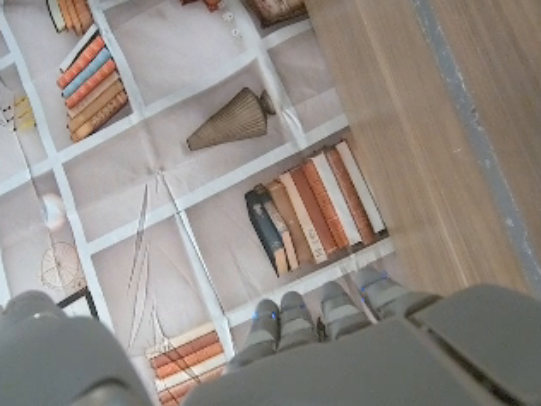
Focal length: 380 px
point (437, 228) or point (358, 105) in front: point (437, 228)
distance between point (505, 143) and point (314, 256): 303 millimeters
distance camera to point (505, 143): 238 millimeters
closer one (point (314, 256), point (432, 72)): point (432, 72)
